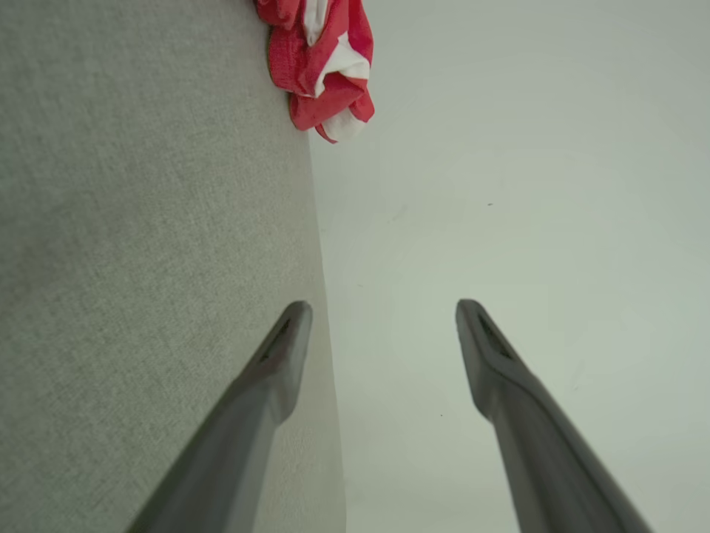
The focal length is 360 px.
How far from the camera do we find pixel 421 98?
546 millimetres

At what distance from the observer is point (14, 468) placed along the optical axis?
0.097m

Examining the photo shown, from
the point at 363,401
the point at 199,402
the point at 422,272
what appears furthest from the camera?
the point at 363,401

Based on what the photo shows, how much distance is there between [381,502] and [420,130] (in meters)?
1.048

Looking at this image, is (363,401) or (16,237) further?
(363,401)

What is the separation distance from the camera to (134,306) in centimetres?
13.5

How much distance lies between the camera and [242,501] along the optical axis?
0.058m

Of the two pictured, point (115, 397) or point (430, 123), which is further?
point (430, 123)

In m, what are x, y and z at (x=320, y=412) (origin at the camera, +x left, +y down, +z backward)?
(0.039, 0.166, -0.419)

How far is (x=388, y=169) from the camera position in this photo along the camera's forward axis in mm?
608

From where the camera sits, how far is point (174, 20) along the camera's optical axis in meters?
0.146

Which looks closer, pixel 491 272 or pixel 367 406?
pixel 491 272

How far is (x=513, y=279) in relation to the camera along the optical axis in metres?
0.657

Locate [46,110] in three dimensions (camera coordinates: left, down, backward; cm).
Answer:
(8.5, -4.3, -9.9)

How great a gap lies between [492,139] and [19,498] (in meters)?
0.611

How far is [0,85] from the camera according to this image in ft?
0.286

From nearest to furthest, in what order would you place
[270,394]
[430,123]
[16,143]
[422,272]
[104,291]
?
1. [270,394]
2. [16,143]
3. [104,291]
4. [430,123]
5. [422,272]

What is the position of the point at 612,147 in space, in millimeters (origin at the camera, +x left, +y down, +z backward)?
(-392, -181, -523)

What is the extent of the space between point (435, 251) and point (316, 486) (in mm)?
422

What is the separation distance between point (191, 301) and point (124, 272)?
3.9cm

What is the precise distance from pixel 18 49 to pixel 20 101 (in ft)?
0.043

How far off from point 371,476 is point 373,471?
0.079 ft

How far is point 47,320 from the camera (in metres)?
0.104
